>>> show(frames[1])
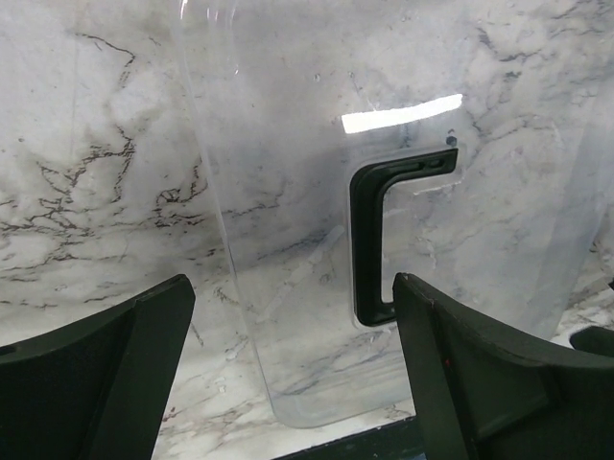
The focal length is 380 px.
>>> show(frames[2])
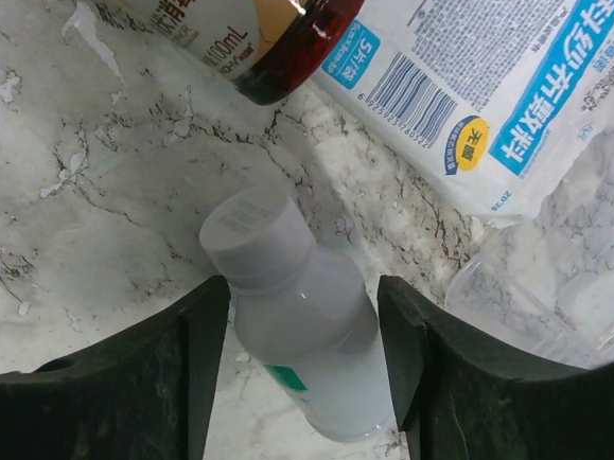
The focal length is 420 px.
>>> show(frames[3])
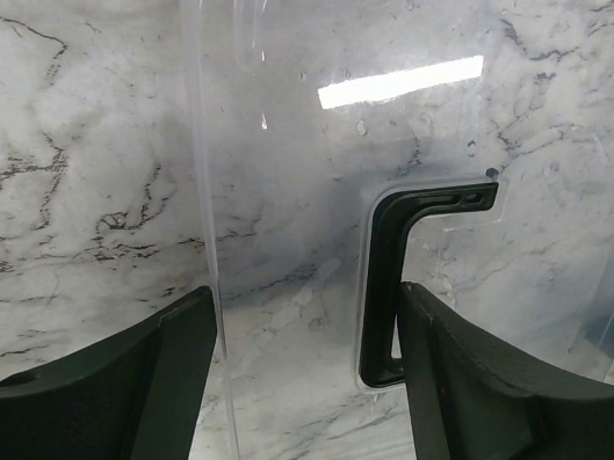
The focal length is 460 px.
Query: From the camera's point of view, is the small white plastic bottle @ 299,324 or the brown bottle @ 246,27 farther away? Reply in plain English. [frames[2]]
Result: It would be the small white plastic bottle.
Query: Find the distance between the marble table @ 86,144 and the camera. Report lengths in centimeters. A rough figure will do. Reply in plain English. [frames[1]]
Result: Its depth is about 12 centimeters.
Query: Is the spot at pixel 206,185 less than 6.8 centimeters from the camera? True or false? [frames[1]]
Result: false
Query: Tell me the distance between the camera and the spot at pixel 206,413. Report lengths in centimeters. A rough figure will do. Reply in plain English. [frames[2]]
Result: It's about 12 centimeters away.
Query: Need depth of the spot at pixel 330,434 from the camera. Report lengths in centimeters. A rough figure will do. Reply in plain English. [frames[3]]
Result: It's roughly 20 centimeters from the lens.
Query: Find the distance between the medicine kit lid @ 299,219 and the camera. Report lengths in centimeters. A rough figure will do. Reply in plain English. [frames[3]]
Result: Around 15 centimeters.
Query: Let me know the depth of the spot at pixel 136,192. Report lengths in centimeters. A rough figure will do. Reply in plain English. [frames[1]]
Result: Its depth is about 13 centimeters.
